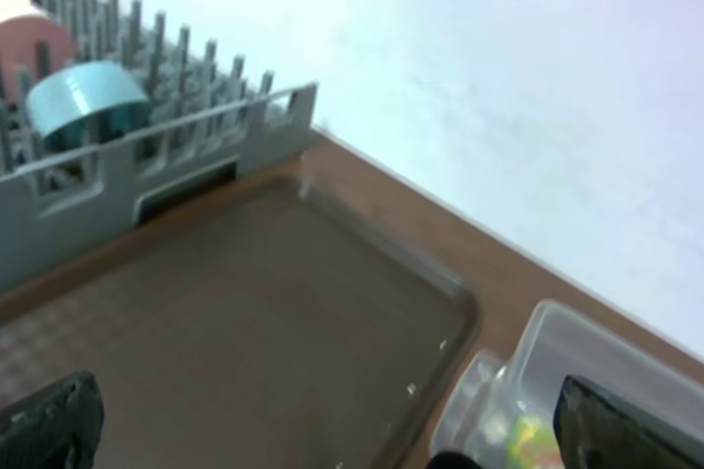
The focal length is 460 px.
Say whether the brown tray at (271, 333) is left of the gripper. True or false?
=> true
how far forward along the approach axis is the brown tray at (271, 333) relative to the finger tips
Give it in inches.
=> about 10.5 in
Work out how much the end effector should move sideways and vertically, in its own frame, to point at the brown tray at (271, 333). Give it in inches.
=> left: 1.8 in, down: 6.7 in
